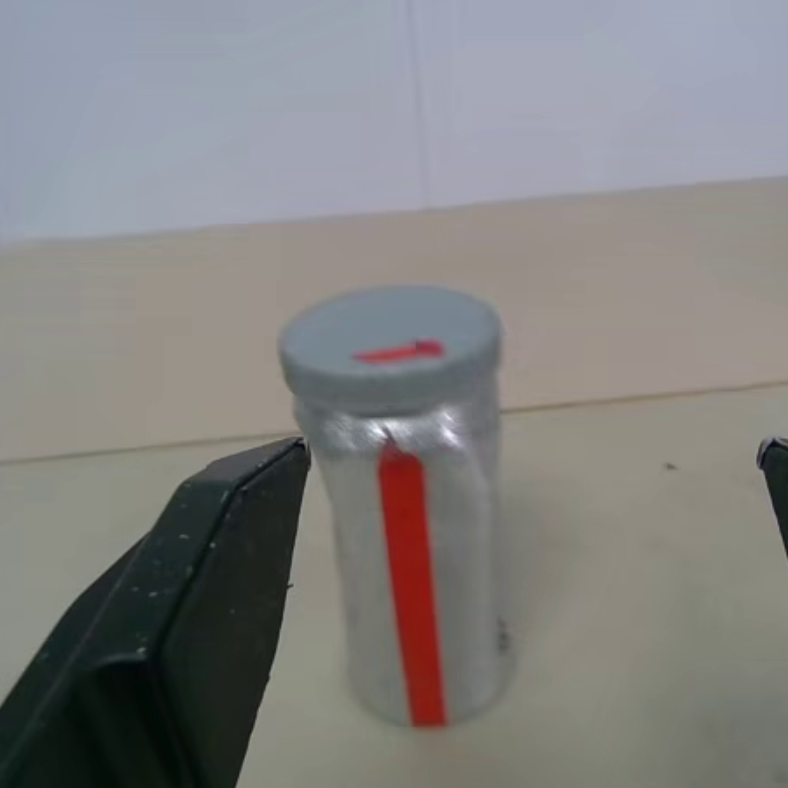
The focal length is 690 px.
Prompt: Need depth of the small round grey lid from the camera. Answer in cm.
Response: roughly 15.3 centimeters

Prompt: Estimate the small round grey lid's real width, not how big it looks in the image. Answer in cm.
Response: roughly 5.0 centimeters

